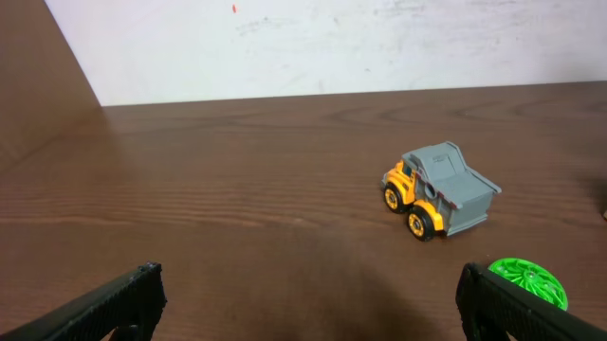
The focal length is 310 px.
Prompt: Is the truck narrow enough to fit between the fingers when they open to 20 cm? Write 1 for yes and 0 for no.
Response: 1

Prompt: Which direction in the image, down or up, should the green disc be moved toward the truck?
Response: Up

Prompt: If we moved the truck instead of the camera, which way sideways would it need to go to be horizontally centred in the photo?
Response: Left

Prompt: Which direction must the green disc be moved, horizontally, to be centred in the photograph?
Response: Left

